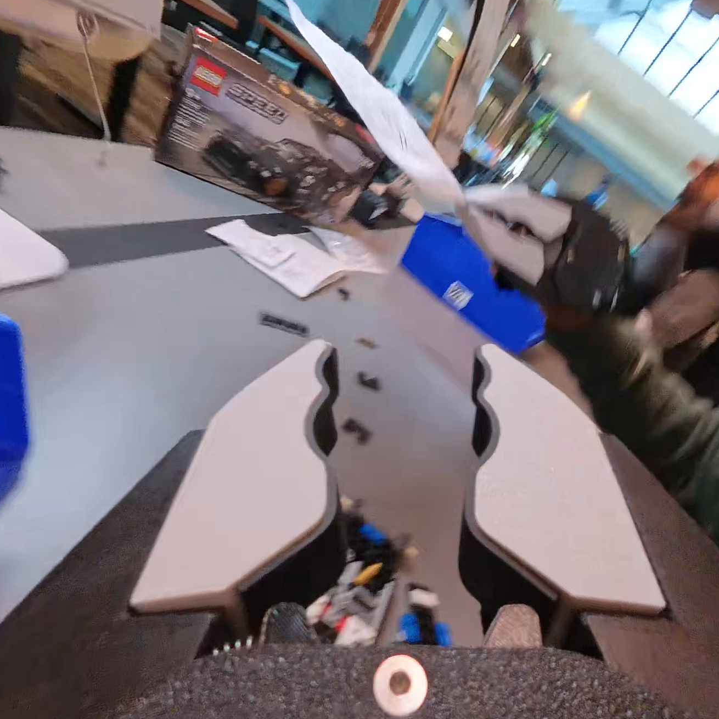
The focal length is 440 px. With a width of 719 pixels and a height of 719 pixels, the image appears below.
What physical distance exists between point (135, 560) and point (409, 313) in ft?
1.946

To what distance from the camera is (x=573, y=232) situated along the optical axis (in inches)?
13.83

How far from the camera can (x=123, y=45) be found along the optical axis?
31.1cm

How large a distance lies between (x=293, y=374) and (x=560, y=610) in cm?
7.5

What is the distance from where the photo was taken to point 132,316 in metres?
0.348

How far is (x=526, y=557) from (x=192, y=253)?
0.459 meters

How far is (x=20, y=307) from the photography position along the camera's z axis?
0.305 meters

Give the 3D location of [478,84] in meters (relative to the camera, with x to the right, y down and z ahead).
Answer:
(0.335, -0.752, 1.222)

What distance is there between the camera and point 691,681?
0.047m

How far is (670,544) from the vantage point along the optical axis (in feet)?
0.206

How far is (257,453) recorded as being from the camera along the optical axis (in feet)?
0.285

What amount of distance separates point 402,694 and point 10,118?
0.642 meters

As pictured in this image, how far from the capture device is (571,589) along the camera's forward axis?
0.191 feet

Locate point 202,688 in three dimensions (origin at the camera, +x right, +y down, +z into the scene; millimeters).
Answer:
(-17, 36, 49)

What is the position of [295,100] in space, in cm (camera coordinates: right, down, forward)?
(-7.3, -31.5, 57.1)

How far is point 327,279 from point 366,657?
521 millimetres

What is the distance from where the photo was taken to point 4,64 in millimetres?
472
